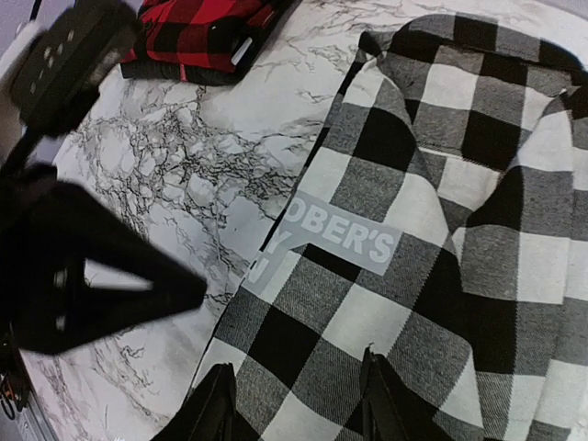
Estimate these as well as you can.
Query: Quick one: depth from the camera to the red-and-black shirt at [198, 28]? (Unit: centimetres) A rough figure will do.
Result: 26 centimetres.
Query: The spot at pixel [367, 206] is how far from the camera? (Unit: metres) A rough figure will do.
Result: 0.18 metres.
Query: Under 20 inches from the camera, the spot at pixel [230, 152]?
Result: Yes.
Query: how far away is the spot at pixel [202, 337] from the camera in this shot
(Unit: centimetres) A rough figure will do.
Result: 23 centimetres.
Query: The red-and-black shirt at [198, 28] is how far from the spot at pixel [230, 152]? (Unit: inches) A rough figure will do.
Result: 5 inches.
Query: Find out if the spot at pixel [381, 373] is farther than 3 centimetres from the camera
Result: Yes.
